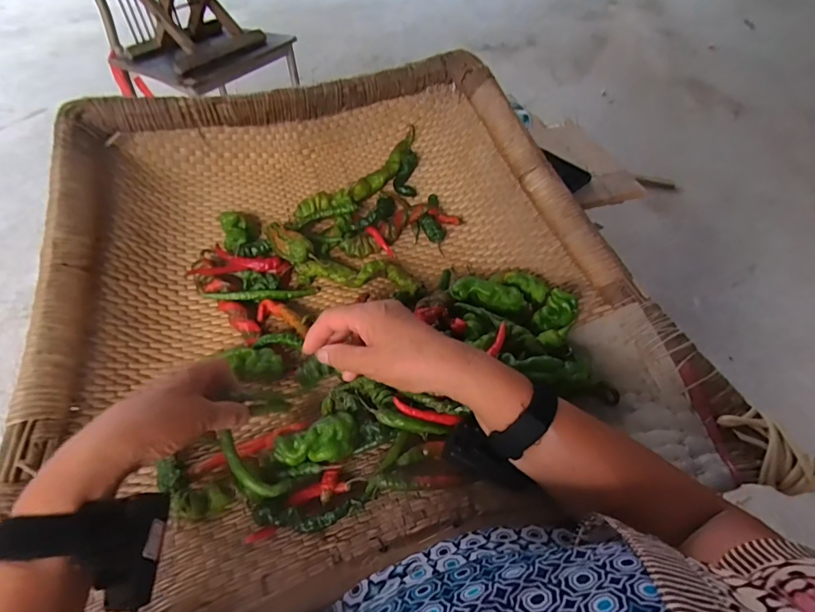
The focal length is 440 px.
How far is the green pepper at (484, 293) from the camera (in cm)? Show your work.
Edges: (451, 284), (529, 308)
True size ≈ 9.5 cm
Size in the image = √((529 − 451)² + (308 − 284)²) = 82 px
Depth = focal length × true size / size in the image = 440 × 9.5 / 82 = 51.0 cm
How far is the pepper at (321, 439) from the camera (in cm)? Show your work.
Edges: (274, 458), (358, 424)
True size ≈ 8.0 cm
Size in the image = √((358 − 274)² + (458 − 424)²) = 91 px
Depth = focal length × true size / size in the image = 440 × 8.0 / 91 = 38.7 cm
